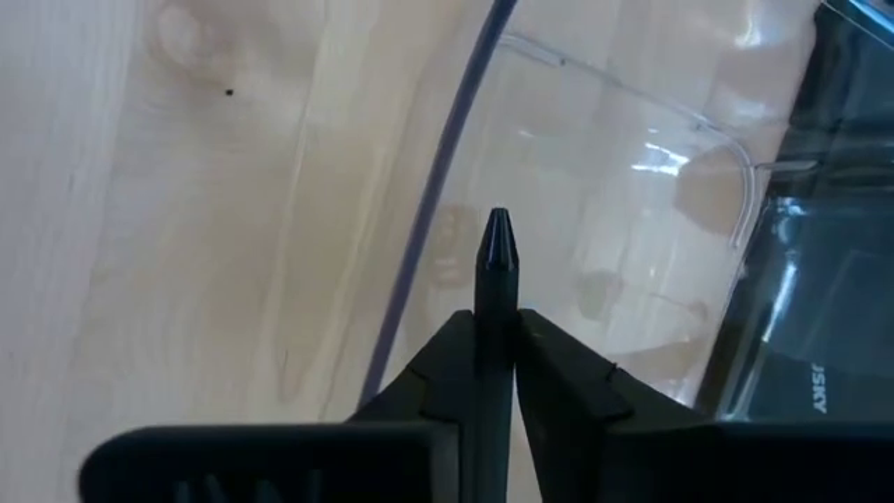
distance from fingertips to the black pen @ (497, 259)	2.1 centimeters
